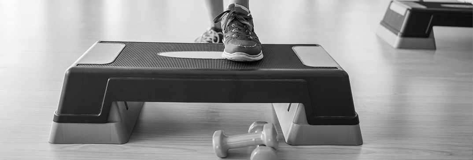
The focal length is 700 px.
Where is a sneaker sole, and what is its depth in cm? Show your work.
Pixel: (242, 56)
Opposite edges: (222, 56), (262, 57)
Span in the image = sqrt((262 - 222)^2 + (57 - 56)^2) = 40 px
True span ≈ 10.3 cm
Distance from the camera = focal length * true span / span in the image = 700 * 10.3 / 40 = 180.3 cm
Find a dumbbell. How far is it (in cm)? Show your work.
Pixel: (244, 140)
Opposite edges: (212, 145), (277, 135)
Span in the image = sqrt((277 - 212)^2 + (145 - 135)^2) = 66 px
True span ≈ 15.0 cm
Distance from the camera = focal length * true span / span in the image = 700 * 15.0 / 66 = 159.1 cm
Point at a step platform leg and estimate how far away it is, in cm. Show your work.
Pixel: (100, 131)
Opposite edges: (49, 140), (139, 114)
Span in the image = sqrt((139 - 49)^2 + (140 - 114)^2) = 94 px
True span ≈ 22.5 cm
Distance from the camera = focal length * true span / span in the image = 700 * 22.5 / 94 = 167.6 cm
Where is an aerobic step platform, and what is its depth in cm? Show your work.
Pixel: (203, 79)
Opposite edges: (63, 88), (349, 91)
Span in the image = sqrt((349 - 63)^2 + (91 - 88)^2) = 286 px
True span ≈ 68.8 cm
Distance from the camera = focal length * true span / span in the image = 700 * 68.8 / 286 = 168.4 cm
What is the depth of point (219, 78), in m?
1.676
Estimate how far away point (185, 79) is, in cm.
166.6
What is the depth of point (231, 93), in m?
1.683
